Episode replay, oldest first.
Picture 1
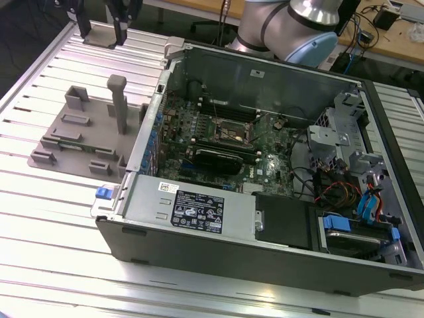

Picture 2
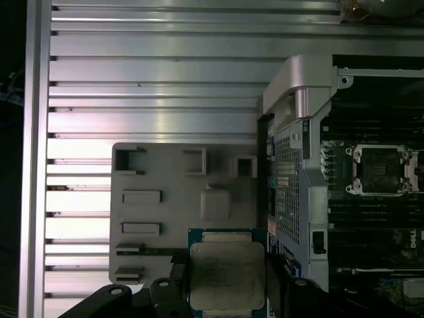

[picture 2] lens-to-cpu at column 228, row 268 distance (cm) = 14.9
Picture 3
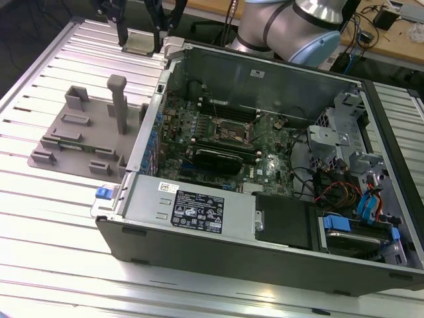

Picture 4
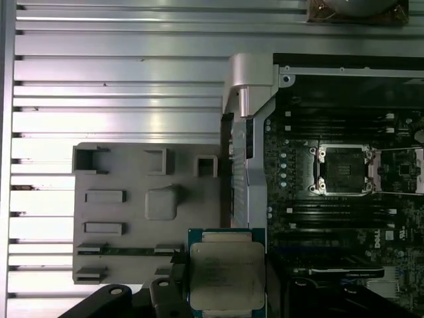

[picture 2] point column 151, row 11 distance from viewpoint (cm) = 40.5
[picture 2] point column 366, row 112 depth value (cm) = 38.2
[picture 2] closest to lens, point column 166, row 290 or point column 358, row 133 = point column 166, row 290
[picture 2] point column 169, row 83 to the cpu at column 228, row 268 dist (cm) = 31.9
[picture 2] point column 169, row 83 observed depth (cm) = 40.1
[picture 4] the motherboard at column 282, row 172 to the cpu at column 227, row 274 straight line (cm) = 25.3
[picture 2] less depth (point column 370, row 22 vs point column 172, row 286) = point column 172, row 286
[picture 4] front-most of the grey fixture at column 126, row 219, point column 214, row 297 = point column 214, row 297
